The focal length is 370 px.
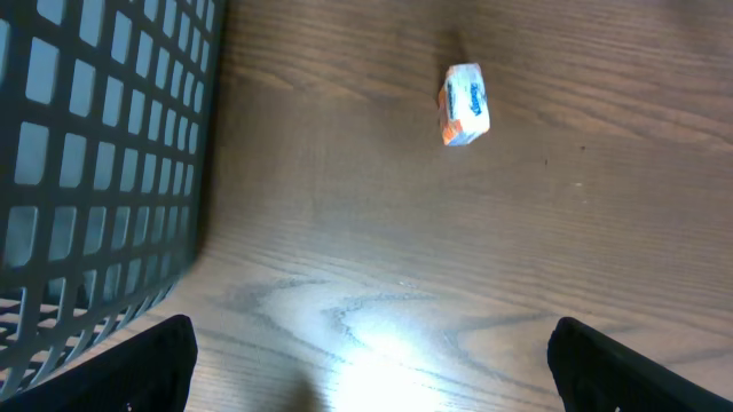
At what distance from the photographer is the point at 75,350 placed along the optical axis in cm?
19.9

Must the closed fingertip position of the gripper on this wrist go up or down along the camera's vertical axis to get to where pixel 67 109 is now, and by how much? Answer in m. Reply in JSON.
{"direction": "up", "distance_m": 0.080}

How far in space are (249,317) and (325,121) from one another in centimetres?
21.0

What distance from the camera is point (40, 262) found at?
170mm

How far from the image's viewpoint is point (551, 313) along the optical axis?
0.36 m

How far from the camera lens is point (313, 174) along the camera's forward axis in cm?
37.0

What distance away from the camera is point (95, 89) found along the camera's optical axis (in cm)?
19.0

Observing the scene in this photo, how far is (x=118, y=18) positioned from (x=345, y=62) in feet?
0.68

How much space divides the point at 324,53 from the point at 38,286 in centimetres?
29.8

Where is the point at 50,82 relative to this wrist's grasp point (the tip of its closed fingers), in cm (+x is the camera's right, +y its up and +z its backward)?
(-13.9, 8.8, -6.7)

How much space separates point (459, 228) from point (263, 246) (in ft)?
0.64

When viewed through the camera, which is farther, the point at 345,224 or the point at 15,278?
the point at 345,224

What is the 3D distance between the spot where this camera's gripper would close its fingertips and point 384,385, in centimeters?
30.3

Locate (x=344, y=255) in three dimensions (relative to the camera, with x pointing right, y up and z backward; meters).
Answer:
(-0.025, -0.048, -0.367)

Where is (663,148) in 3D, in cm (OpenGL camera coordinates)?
(28.5, 5.7, -35.7)

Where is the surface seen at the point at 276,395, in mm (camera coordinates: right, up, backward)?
(-92, -187, -367)

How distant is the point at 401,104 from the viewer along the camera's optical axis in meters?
0.37

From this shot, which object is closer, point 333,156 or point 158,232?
point 158,232

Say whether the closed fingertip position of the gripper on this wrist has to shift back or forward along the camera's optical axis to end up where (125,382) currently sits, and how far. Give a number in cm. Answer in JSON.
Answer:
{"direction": "back", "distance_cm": 2.1}

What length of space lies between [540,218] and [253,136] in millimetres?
294

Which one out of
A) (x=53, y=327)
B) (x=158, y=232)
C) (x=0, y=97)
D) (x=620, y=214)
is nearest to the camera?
(x=0, y=97)

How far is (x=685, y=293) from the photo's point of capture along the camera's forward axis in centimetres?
35.3

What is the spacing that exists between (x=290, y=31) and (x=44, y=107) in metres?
0.26

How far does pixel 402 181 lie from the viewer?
36.6cm

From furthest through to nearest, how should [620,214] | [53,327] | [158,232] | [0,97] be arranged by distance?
[620,214] → [158,232] → [53,327] → [0,97]

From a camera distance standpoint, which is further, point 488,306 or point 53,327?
point 488,306

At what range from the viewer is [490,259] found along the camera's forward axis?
1.185 feet
